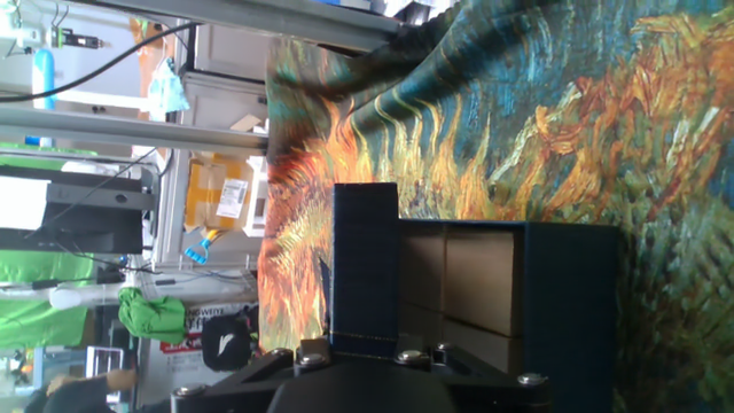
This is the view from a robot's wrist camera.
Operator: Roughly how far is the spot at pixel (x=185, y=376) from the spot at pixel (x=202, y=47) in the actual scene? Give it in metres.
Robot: 1.86
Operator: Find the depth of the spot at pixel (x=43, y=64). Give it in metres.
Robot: 2.13
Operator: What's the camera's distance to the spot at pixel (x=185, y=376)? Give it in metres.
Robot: 2.78
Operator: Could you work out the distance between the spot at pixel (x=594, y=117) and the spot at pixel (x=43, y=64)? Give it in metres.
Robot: 2.39
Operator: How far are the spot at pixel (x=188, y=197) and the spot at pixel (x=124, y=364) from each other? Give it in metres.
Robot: 1.87
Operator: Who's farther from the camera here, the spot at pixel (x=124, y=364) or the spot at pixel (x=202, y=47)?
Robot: spot at pixel (x=124, y=364)
